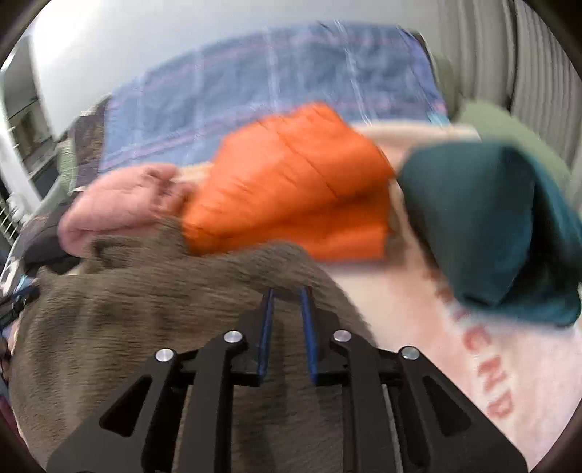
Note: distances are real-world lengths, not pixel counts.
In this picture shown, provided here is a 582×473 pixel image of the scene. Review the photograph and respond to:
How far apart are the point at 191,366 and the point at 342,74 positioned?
0.92 m

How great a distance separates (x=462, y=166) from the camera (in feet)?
0.42

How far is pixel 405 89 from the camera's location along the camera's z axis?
2.047 ft

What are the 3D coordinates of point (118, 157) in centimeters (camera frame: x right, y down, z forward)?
(-80.1, -37.6, 78.1)

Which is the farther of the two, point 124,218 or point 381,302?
point 124,218

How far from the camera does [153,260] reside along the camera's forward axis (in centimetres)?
18.8

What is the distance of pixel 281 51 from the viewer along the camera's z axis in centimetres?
65.6

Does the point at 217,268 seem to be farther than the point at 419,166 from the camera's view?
No

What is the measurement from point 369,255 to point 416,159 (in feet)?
0.47

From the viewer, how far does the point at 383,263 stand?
0.20 m

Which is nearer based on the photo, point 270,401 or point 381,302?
point 270,401

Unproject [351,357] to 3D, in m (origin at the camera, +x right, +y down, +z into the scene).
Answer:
(0.021, 0.039, 0.064)

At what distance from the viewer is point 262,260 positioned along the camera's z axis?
0.479 feet

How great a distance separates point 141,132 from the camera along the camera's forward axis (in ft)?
2.50

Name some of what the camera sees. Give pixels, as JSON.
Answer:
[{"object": "lettering", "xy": [487, 375]}]

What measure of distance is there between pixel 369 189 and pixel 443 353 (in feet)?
0.54

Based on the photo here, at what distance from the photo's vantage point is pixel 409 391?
1.86 inches

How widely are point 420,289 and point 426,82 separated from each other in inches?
35.23
